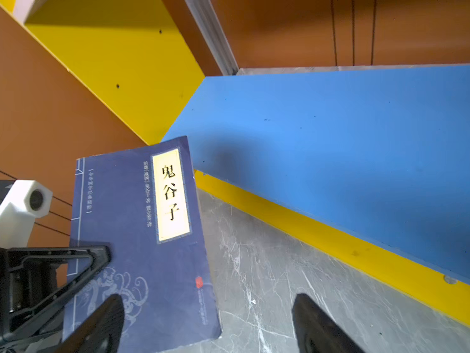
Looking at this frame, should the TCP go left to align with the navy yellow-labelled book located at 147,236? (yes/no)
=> yes
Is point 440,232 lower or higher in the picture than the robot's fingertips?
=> Point 440,232 is higher in the picture.
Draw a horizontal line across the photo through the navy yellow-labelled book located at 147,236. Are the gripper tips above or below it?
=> The gripper tips appear below the navy yellow-labelled book located at 147,236 in the photo.
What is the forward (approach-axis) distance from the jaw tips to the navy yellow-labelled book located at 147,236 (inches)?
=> Looks like 3.8 in.
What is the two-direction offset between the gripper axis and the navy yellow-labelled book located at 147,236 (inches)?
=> Go 2.1 in left and 1.7 in down.
